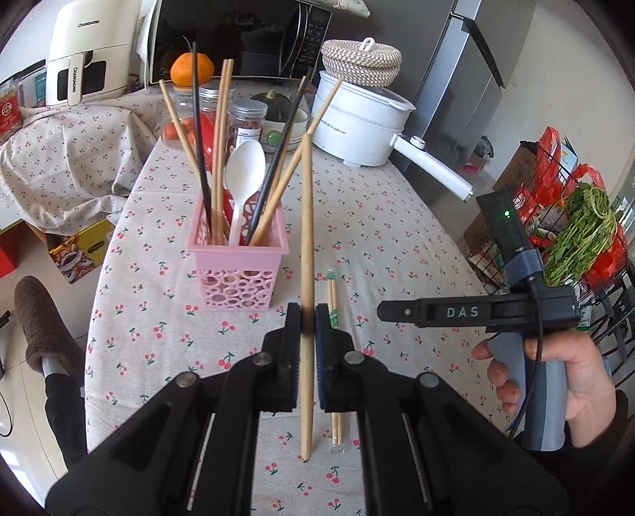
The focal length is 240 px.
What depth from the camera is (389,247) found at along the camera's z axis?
376 millimetres

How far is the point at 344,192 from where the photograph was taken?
0.446 metres

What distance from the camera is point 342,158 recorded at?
514 millimetres

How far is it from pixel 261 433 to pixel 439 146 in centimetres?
89.9

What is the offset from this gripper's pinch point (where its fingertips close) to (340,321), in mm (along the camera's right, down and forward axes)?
(38, 46, 135)

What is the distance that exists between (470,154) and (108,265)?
1.521 m

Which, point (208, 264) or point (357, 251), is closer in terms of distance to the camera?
point (208, 264)

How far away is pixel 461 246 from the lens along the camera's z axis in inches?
40.74

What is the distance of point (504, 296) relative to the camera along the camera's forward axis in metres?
0.114

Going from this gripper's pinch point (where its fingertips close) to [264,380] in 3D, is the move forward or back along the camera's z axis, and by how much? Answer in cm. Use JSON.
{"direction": "back", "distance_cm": 6.1}

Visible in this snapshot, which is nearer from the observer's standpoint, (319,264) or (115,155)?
(319,264)

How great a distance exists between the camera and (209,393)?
62 millimetres

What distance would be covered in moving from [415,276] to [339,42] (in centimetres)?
49.2

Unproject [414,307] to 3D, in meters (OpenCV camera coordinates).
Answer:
(0.083, 0.044, 0.171)

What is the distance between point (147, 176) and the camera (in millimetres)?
334

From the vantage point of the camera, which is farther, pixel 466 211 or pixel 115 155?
pixel 466 211

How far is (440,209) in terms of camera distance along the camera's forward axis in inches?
46.56

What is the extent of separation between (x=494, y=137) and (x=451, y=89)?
226.4 cm

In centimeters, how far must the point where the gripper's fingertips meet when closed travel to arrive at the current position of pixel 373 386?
7.2

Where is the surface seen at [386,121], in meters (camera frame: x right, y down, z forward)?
(0.164, -0.263, 0.433)

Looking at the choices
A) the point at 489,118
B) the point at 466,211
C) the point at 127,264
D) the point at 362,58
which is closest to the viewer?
the point at 127,264

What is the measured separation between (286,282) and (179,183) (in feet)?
0.784

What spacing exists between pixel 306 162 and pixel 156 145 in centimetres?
43.3

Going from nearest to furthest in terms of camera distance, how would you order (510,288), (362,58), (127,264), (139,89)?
1. (510,288)
2. (127,264)
3. (362,58)
4. (139,89)

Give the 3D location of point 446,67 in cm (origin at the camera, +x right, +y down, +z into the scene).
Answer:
(37.0, -48.4, 43.0)

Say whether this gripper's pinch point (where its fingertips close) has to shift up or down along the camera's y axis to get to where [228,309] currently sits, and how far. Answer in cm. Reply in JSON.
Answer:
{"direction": "down", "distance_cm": 2.7}

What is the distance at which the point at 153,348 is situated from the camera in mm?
187
